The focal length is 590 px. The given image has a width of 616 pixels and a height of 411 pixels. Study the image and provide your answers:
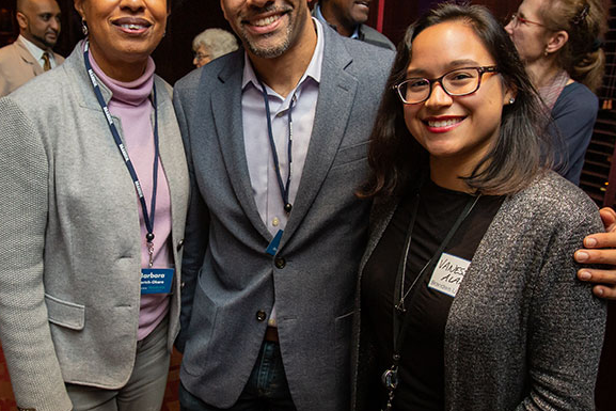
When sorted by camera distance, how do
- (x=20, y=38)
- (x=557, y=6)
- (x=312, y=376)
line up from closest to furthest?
(x=312, y=376), (x=557, y=6), (x=20, y=38)

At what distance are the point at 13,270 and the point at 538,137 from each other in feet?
3.75

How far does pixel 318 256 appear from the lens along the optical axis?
148cm

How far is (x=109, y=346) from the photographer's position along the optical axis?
54.4 inches

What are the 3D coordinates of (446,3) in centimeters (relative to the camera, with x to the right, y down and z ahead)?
(28, -42, 126)

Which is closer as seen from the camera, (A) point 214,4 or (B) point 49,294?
(B) point 49,294

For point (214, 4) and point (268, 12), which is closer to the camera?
point (268, 12)

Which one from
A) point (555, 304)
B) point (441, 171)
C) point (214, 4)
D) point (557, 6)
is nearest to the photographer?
point (555, 304)

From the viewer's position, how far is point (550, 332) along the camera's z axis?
109 cm

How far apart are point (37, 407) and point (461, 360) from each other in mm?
937

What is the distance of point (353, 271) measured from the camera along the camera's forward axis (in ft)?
4.99

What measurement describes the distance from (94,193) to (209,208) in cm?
33

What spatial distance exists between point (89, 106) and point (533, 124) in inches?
38.2

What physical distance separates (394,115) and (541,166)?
0.34 m

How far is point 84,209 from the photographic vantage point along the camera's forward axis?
4.23 ft

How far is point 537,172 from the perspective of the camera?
1.17m

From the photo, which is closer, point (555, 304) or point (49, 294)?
point (555, 304)

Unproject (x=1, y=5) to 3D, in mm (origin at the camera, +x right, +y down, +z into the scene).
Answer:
(-7424, -4834, 13948)

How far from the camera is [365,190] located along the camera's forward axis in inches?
55.3

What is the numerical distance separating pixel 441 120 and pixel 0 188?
0.93m

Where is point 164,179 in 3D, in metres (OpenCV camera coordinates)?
(-0.36, -0.06, 1.47)

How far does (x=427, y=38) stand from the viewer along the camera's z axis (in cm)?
121

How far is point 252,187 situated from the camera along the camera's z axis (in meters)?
1.49
